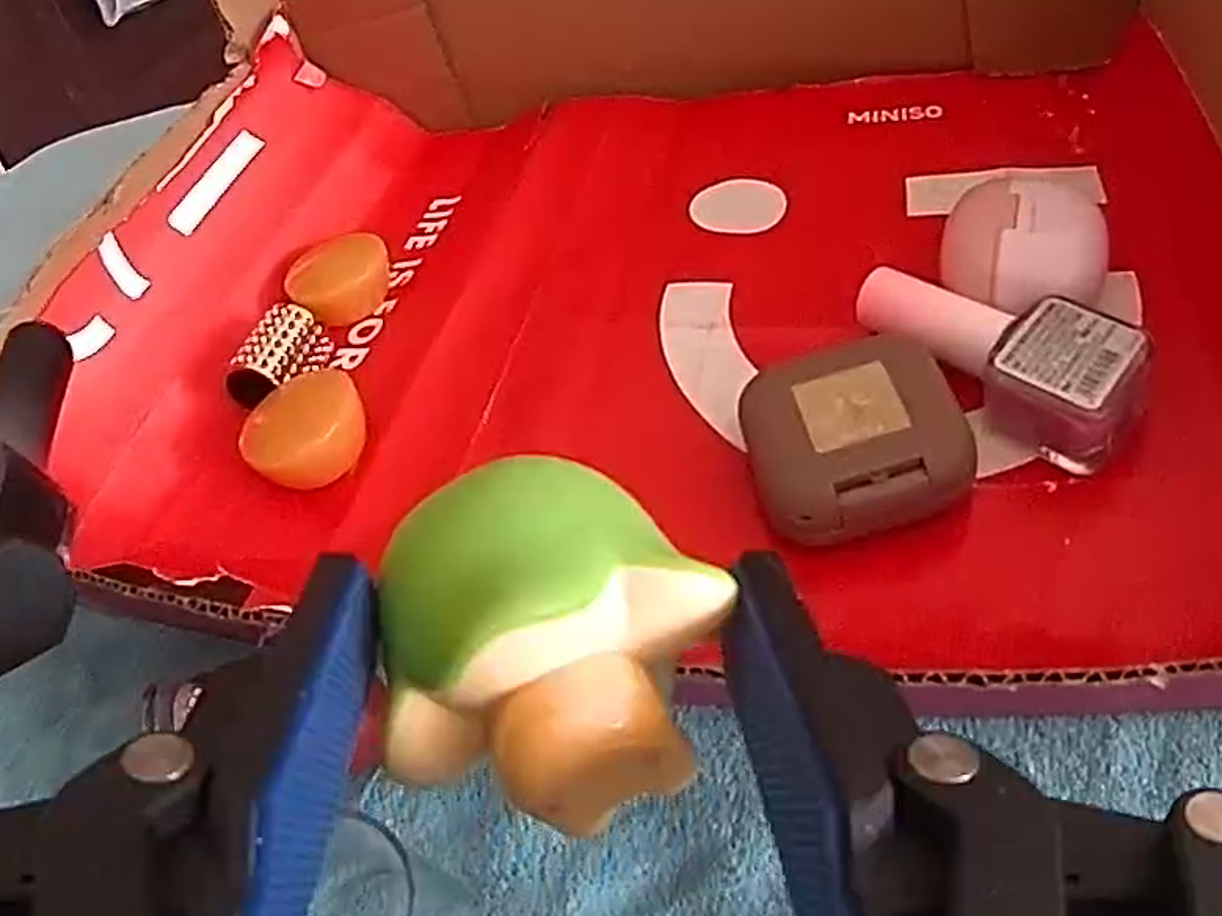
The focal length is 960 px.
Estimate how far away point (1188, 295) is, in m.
0.214
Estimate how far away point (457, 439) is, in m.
0.258
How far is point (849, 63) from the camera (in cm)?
34.1
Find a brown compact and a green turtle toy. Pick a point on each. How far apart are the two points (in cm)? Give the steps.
Brown compact: pixel (860, 444), depth ≈ 19.5 cm
Green turtle toy: pixel (538, 614), depth ≈ 10.0 cm
Gap across the image ≈ 6.8 cm
Depth gap = 19.5 - 10.0 = 9.5 cm
Total distance = sqrt(gap across the image^2 + depth gap^2) = sqrt(6.8^2 + 9.5^2) = 11.7 cm
